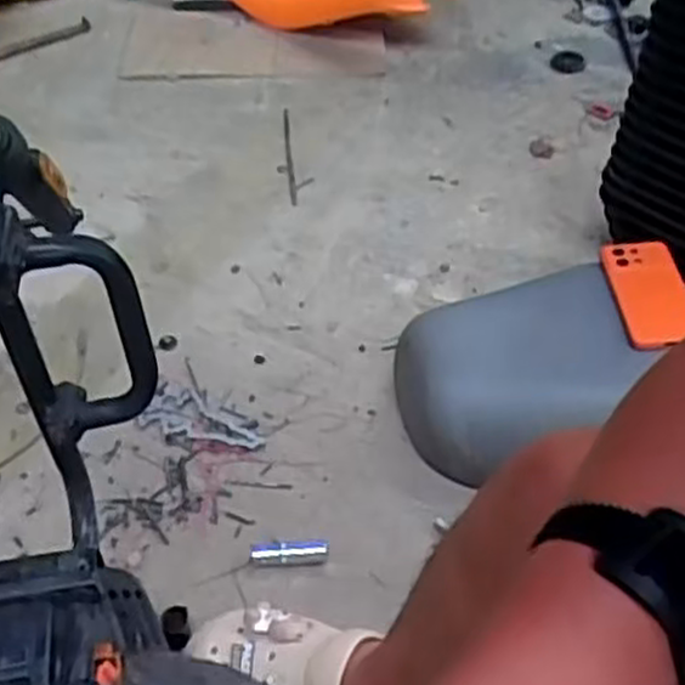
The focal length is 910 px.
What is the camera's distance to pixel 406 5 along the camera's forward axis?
130.8 cm

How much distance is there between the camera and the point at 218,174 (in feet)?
4.100

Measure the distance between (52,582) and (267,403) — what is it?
1.580ft

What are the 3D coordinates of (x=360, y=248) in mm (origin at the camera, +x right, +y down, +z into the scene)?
(23, -126, 1218)

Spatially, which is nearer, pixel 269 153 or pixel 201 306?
pixel 201 306

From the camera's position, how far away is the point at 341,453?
1.042 metres

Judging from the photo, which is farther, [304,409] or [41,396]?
[304,409]

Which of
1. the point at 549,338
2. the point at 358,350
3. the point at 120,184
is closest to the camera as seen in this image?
the point at 549,338

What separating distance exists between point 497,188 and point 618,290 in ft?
1.078

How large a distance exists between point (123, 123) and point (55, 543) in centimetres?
60.1

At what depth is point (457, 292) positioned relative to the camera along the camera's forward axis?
117.6cm

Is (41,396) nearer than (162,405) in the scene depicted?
Yes

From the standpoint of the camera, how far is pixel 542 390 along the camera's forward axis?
98.3 centimetres

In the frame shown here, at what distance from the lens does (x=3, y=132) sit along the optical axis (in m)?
0.620

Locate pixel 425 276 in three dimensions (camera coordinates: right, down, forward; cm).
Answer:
(10.8, -8.6, 119.3)

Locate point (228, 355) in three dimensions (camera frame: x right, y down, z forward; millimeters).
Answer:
(-139, 15, 1112)

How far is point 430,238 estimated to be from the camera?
1.221 meters

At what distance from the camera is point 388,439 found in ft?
3.435

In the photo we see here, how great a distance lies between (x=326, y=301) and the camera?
45.08 inches

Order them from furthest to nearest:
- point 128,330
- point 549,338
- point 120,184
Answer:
point 120,184, point 549,338, point 128,330

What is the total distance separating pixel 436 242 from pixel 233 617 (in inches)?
22.51

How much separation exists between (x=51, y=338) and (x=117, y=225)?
0.617 feet

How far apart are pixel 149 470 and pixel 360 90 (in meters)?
0.661
